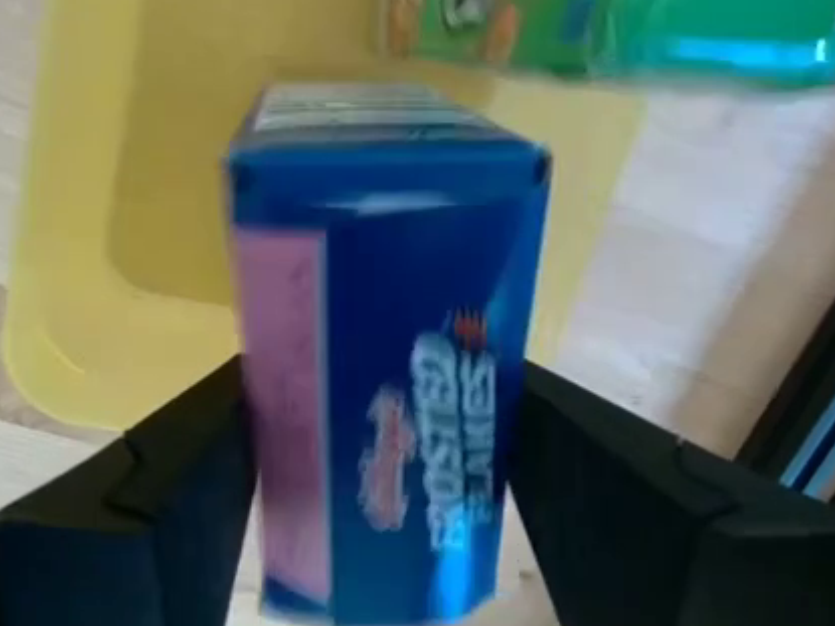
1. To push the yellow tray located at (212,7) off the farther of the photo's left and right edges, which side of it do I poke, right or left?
Left.
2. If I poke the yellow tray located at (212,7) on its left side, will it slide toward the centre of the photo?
Yes.
